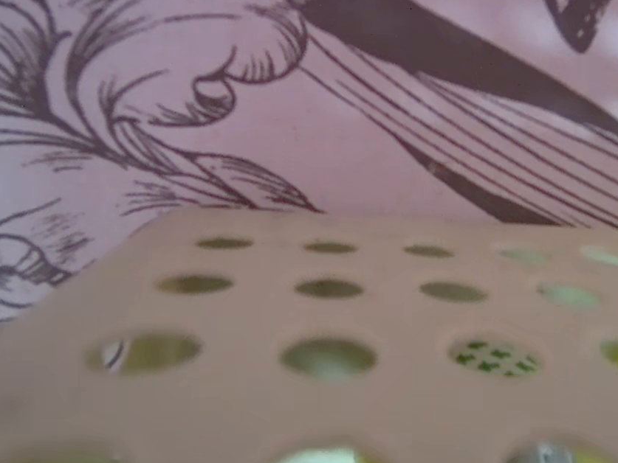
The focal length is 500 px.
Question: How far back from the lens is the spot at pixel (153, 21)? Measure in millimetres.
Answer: 85 mm.

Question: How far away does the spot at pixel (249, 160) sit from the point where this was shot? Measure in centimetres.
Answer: 9.1 cm.

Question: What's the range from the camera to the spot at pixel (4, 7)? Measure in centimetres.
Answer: 8.6 cm.

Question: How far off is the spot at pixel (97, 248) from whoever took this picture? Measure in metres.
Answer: 0.097 m.

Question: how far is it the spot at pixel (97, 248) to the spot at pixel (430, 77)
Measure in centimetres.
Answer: 6.5 cm.

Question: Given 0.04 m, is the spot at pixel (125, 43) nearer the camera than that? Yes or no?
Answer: No.

